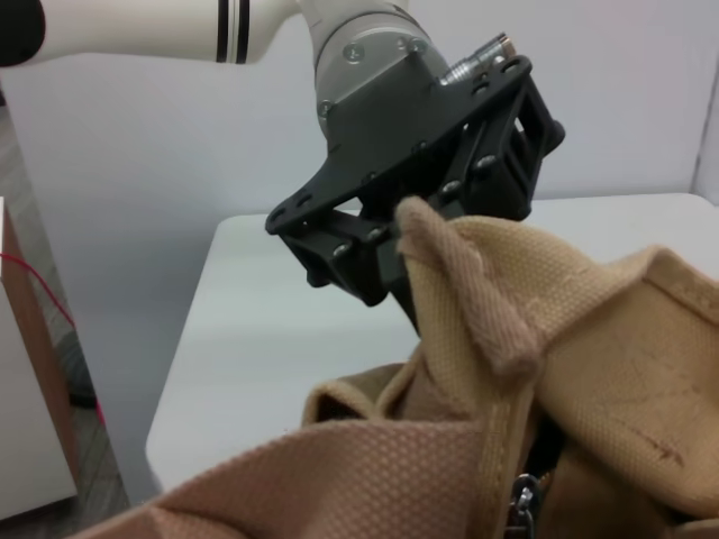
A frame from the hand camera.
Between pixel (x=53, y=32) and pixel (x=196, y=78), the nearer to the camera turns out to be pixel (x=53, y=32).
Pixel (x=246, y=261) sits 29 inches from the camera.
Looking at pixel (x=169, y=446) and pixel (x=125, y=215), the camera sits closer to pixel (x=169, y=446).
The depth of pixel (x=157, y=144) is 31 inches.
The distance from the camera to pixel (x=694, y=142) is 33 inches.
